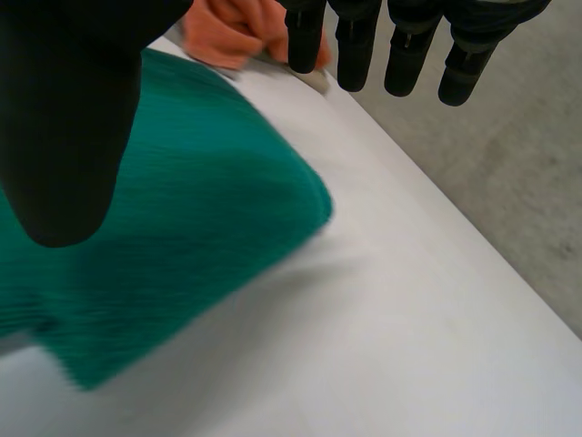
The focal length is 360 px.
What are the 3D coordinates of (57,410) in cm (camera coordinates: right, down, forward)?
(-8.3, 7.0, 12.8)

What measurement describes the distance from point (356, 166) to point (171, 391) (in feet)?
1.230

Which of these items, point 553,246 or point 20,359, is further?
point 553,246

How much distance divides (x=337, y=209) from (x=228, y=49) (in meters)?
0.233

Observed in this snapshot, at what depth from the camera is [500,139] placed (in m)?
0.592

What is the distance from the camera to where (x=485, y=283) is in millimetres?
449

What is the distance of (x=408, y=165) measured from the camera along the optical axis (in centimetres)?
64.8

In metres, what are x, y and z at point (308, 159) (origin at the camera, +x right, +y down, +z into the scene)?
(0.023, -0.061, 0.392)

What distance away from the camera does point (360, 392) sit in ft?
0.682

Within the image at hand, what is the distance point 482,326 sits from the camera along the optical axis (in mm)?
357

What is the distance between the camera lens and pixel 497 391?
0.290m

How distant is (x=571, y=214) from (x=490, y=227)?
0.366 feet

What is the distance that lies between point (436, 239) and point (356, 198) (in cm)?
13.6

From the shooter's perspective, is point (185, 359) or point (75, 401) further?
point (185, 359)

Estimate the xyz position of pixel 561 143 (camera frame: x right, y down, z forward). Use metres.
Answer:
(0.416, -0.109, 0.538)

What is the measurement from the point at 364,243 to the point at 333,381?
154 millimetres

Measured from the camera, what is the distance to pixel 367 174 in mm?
471

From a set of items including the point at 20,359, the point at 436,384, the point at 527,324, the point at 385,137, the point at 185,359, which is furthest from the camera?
the point at 385,137

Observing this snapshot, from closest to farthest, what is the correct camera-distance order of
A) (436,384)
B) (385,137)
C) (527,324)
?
(436,384) < (527,324) < (385,137)

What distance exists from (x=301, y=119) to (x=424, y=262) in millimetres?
233

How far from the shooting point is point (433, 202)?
1.867 feet

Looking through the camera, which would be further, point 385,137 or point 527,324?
point 385,137

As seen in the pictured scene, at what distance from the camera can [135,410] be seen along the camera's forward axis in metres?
0.140
